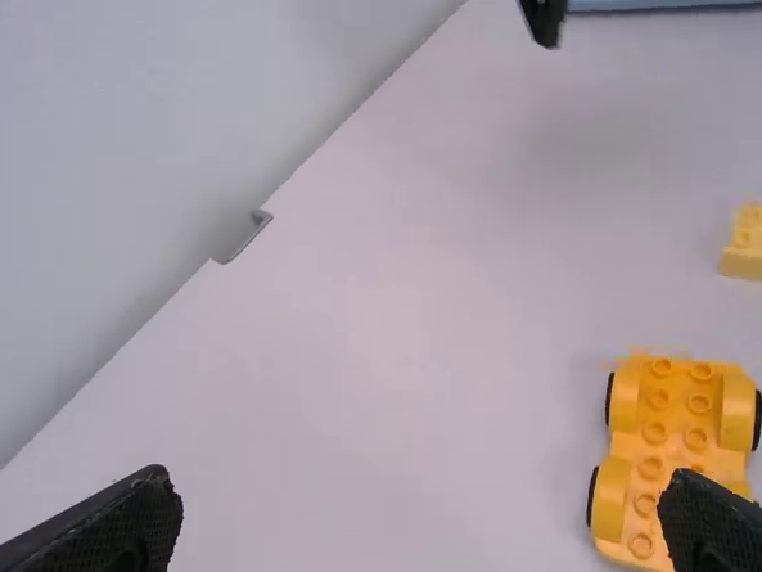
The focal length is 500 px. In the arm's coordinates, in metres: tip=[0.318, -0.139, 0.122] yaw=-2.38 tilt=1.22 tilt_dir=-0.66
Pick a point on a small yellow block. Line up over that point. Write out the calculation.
Small yellow block: pixel (761, 251)
Going straight down, the gripper lands: below the picture
Offset right in the picture ~ 0.132 m
Offset up in the picture ~ 0.153 m
Picture right, in the arm's axes = (cos(yaw), sin(yaw)) = (cos(-2.38), sin(-2.38)) = (-0.724, -0.690)
Picture up, in the arm's axes = (-sin(yaw), cos(yaw)) = (0.690, -0.724)
Move = offset right * picture right + offset up * picture up = 0.132 * (-0.724, -0.690) + 0.153 * (0.690, -0.724) = (0.010, -0.202) m
Goal = tip + move = (0.318, -0.139) + (0.010, -0.202) = (0.328, -0.341) m
Length of the move = sqrt(0.010**2 + (-0.202)**2) = 0.202 m
Lined up before moving (within 0.02 m)? 0.202 >= 0.02, so no
